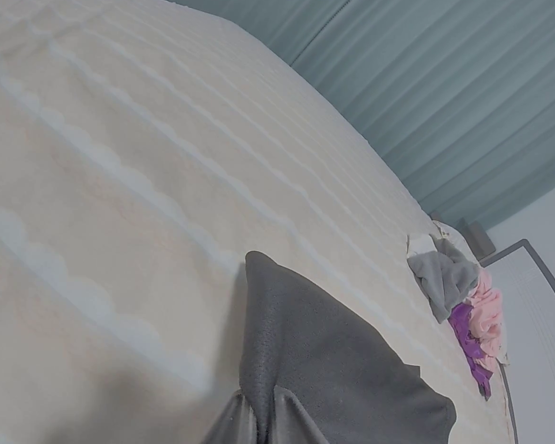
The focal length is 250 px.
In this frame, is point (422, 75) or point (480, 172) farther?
point (480, 172)

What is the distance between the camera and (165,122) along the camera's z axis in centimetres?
20.9

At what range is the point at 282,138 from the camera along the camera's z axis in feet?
1.213

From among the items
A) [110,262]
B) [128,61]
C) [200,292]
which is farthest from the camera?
[128,61]

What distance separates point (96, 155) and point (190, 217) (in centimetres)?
7.8

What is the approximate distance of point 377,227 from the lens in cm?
43.5

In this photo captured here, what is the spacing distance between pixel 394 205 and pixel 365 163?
16.3 cm

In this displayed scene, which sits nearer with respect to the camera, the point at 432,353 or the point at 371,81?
the point at 432,353

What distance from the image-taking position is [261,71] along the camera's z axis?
0.609 metres

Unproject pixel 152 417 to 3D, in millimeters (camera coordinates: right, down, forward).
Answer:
(-54, 82, 77)

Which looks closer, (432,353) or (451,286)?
(432,353)

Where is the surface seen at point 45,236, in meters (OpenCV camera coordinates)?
(-0.113, 0.002, 0.092)

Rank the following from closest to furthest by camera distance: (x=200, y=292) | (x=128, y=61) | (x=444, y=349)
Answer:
1. (x=200, y=292)
2. (x=128, y=61)
3. (x=444, y=349)

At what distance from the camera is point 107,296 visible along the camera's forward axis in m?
0.098

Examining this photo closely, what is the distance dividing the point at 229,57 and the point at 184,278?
55.6cm

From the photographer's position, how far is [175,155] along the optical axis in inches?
7.47

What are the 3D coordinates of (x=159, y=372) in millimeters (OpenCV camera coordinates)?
(-54, 67, 92)

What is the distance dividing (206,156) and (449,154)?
1661 mm

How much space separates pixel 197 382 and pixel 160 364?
0.82 inches

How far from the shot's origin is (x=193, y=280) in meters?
0.135

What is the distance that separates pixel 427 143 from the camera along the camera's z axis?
138.2cm

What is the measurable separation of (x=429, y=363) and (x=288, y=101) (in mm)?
586

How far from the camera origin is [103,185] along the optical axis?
0.431ft
